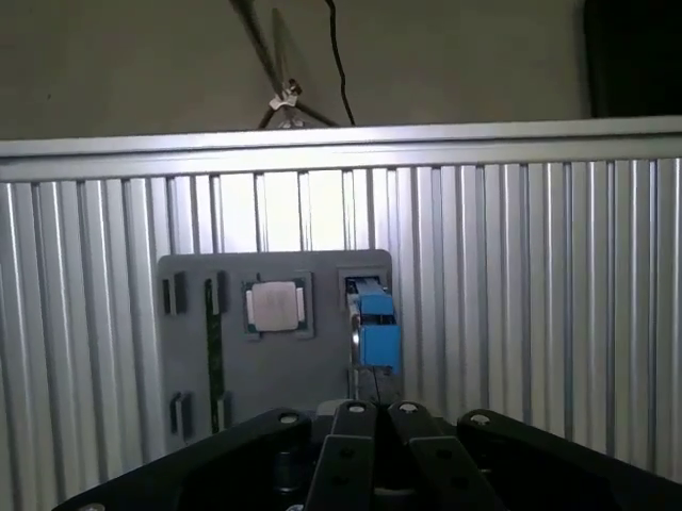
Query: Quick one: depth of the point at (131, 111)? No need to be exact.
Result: 1.14 metres
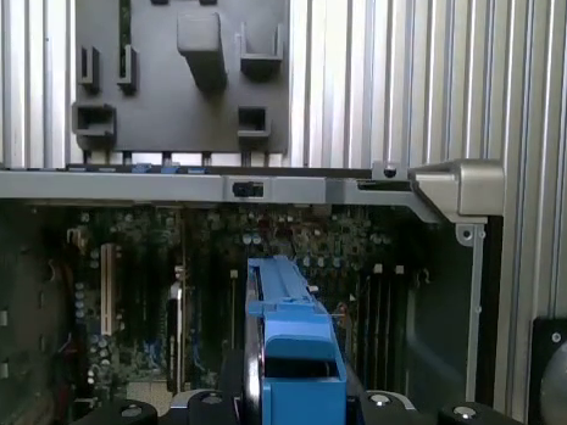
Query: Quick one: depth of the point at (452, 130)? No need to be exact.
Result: 0.50 metres
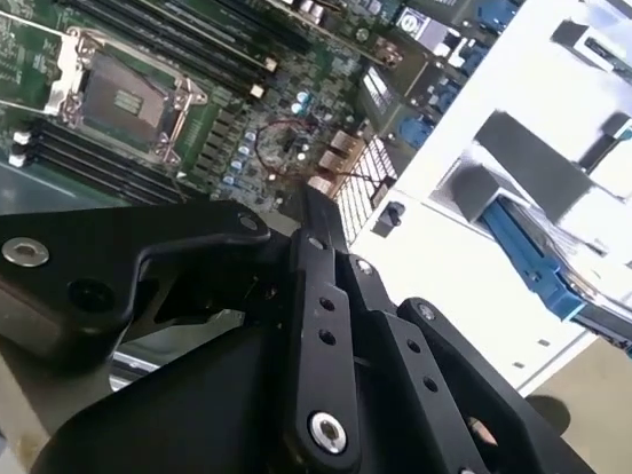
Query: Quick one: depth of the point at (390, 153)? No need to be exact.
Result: 0.25 metres
